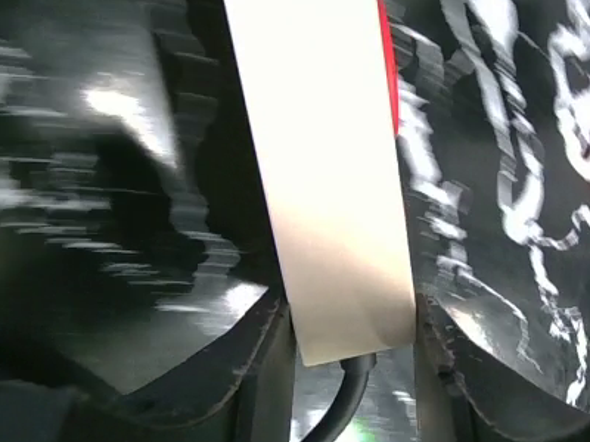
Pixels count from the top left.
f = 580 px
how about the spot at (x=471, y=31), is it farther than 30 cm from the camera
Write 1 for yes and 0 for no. 0
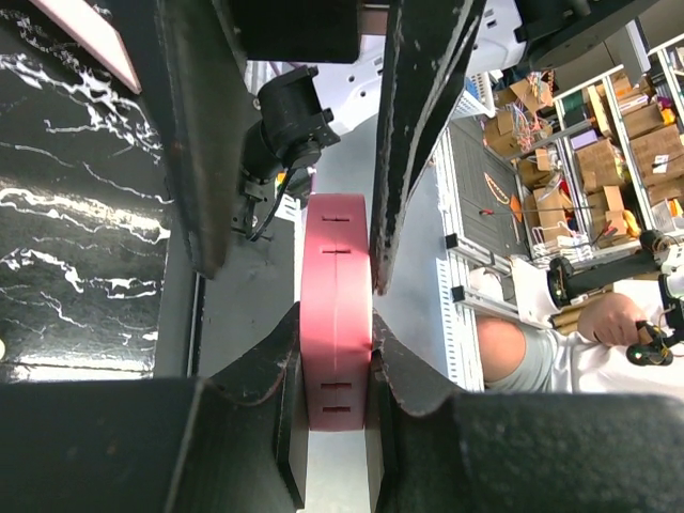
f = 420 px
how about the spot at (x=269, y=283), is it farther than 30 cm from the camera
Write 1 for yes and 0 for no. 1
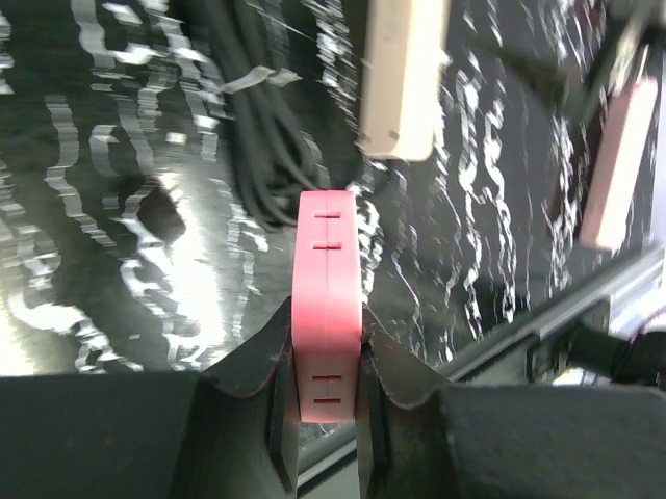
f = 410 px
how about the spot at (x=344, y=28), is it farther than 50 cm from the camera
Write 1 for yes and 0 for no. 0
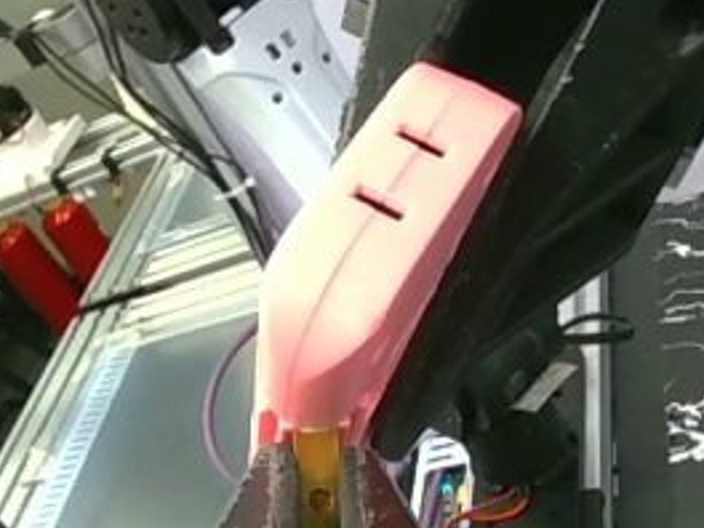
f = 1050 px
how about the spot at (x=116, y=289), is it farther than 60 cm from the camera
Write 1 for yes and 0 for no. 1
